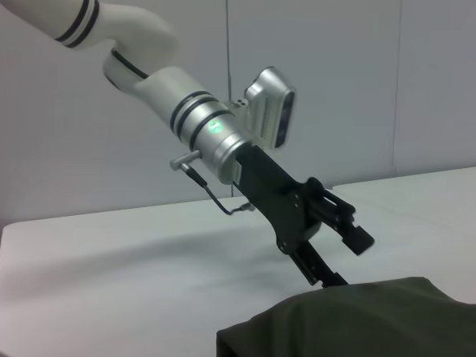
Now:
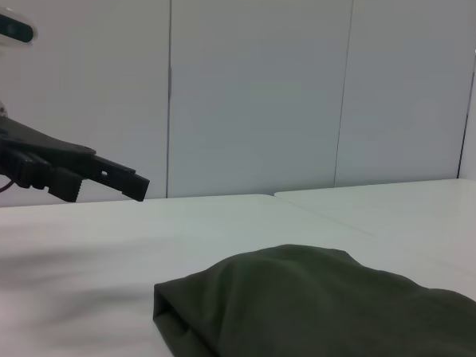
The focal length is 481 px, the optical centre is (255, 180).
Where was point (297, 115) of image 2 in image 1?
[351, 110]
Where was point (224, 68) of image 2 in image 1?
[279, 71]
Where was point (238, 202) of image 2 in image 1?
hidden
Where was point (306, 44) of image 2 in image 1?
[357, 40]
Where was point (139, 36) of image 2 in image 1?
[200, 50]
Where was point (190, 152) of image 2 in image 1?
hidden
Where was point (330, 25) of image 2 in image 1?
[380, 19]
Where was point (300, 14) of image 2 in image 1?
[350, 12]
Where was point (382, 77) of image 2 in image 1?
[436, 65]
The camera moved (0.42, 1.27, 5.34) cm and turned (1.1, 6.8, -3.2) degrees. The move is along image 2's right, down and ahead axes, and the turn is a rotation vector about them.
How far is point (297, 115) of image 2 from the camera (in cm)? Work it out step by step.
In image 1: (351, 110)
Lens distortion: small
Corrected for the turn = (351, 110) rotated by (-1.1, -6.8, 3.2) degrees = (296, 124)
Parallax in y = 124 - 115 = 9 px, too small to triangulate
Depth ≈ 96.7 cm
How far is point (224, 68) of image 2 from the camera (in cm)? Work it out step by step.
In image 1: (279, 71)
Lens distortion: small
Corrected for the turn = (279, 71) rotated by (-1.1, -6.8, 3.2) degrees = (228, 81)
Parallax in y = 81 - 68 = 13 px
Pixels from centre = 81 - 180 = -99 px
Depth = (focal length · move down - pixels from centre · move ahead) / parallax = (481 · 1.27 - (-99) · 5.34) / 13 = (610.87 - (-528.66)) / 13 = 1139.53 / 13 = 87.7 cm
